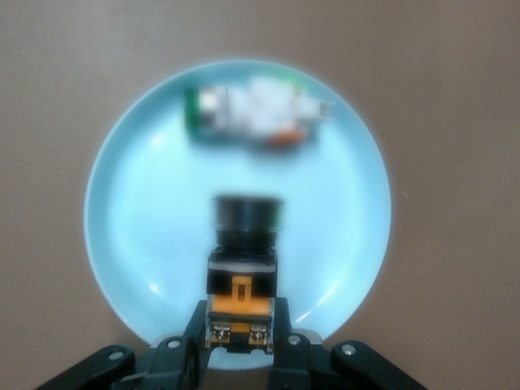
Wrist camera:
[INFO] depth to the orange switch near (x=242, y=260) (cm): 13.2
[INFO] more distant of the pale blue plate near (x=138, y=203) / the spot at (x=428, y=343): spot at (x=428, y=343)
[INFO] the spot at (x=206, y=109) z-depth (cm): 16.7
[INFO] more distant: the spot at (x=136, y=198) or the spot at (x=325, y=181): spot at (x=325, y=181)
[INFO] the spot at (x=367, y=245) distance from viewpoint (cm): 21.8
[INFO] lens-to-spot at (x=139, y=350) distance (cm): 19.4
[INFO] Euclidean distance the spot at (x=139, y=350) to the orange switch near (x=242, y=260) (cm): 11.5
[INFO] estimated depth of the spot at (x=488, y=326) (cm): 26.2
